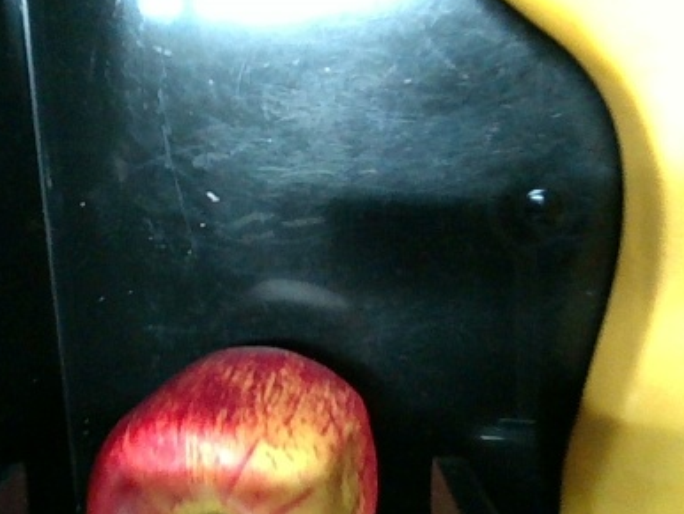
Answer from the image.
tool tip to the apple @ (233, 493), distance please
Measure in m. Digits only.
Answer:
0.016
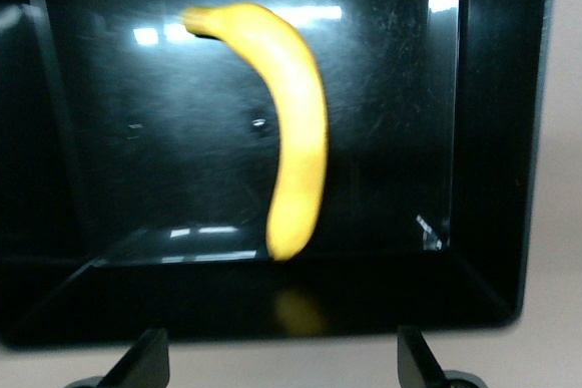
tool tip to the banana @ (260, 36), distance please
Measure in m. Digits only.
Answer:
0.181
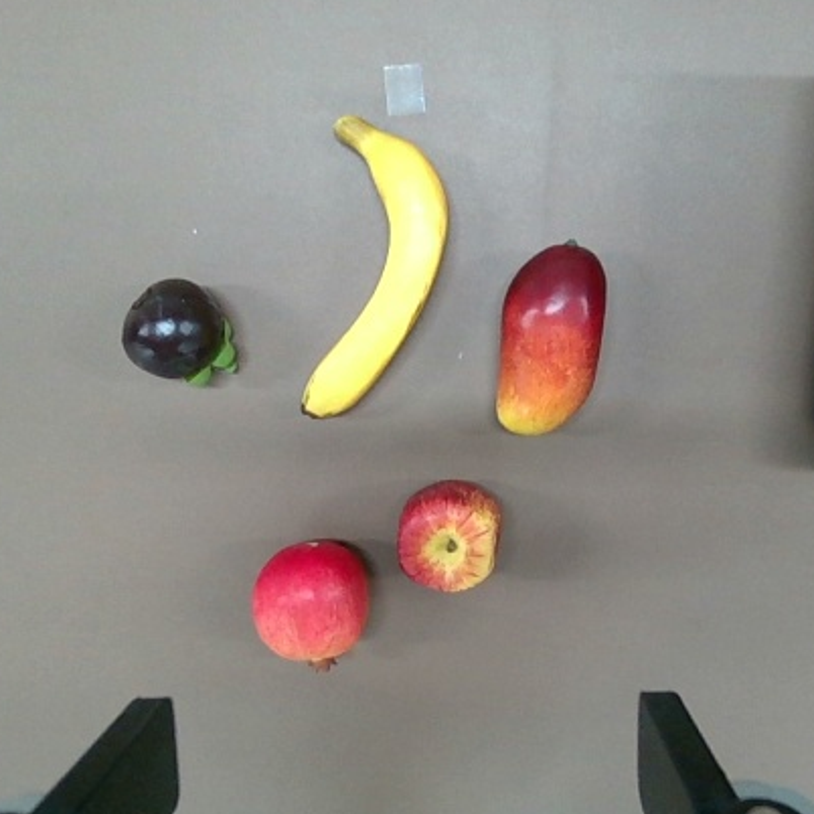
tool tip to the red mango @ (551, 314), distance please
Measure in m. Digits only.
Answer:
0.327
